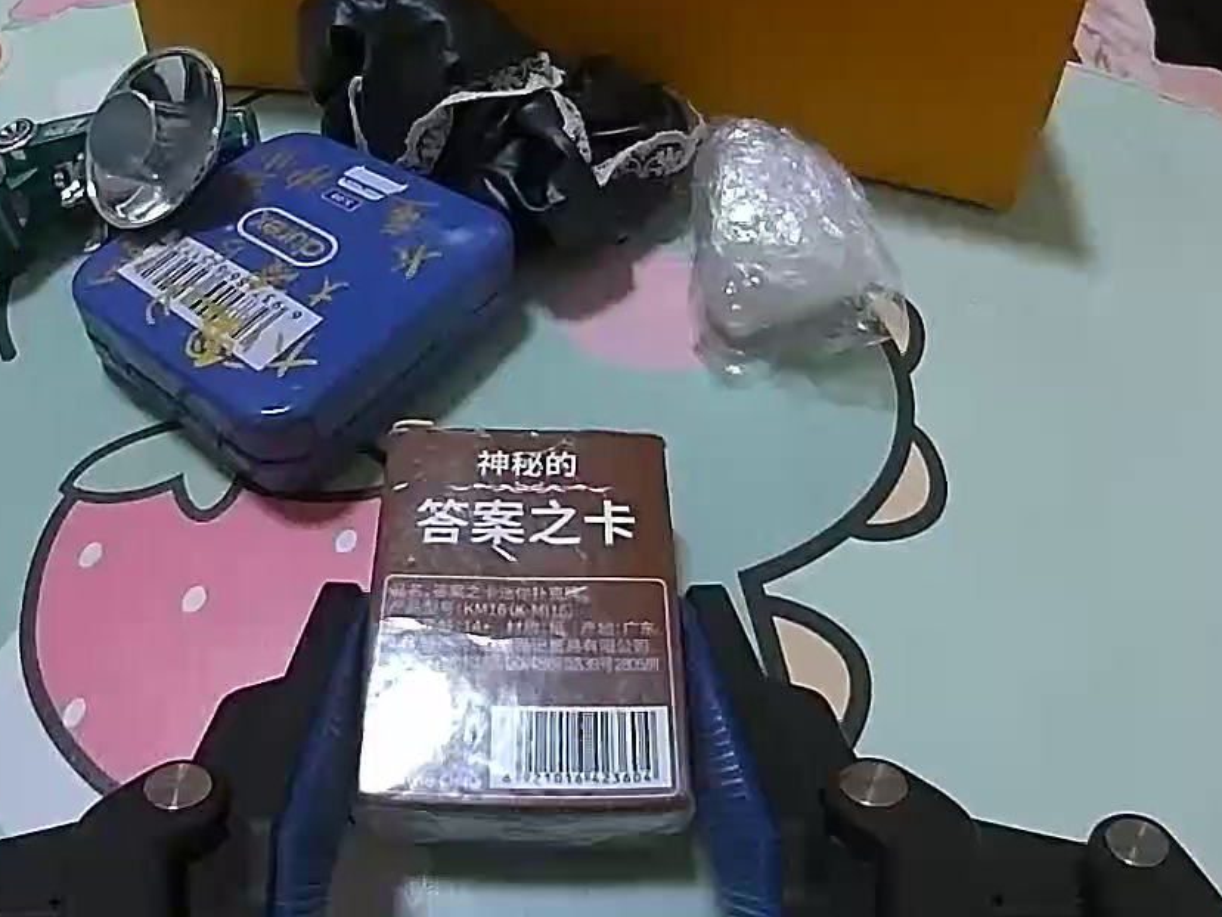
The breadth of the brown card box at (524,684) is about 3.7 centimetres.
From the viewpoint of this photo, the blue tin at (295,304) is 14.6 centimetres away.
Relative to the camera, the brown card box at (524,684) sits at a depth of 10.3 centimetres.
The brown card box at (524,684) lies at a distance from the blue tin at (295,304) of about 7.5 centimetres.
